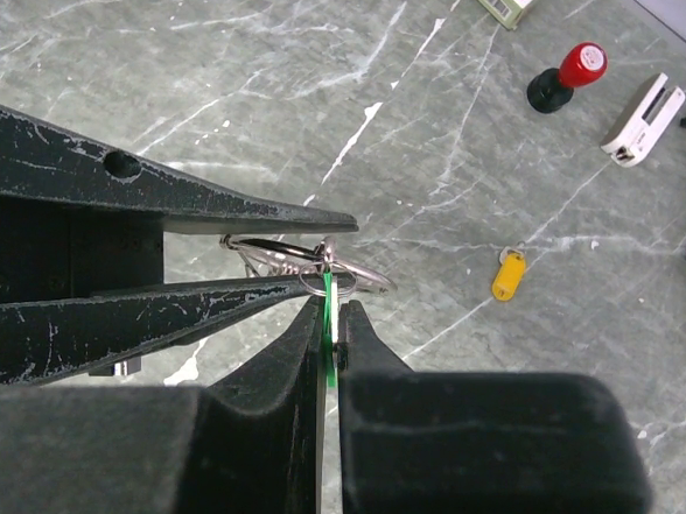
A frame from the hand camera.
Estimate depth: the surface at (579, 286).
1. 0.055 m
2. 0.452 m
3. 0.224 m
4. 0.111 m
2. 0.452 m
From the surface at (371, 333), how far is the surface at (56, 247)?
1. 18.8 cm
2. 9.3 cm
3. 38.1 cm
2. 9.3 cm
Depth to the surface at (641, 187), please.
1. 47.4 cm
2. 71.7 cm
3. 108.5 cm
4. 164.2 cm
1. 47.4 cm
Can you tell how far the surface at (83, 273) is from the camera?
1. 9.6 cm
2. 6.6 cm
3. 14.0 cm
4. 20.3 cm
3. 14.0 cm
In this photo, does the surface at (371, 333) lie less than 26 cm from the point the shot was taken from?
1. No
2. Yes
2. Yes
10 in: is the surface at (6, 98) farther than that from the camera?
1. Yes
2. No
1. Yes
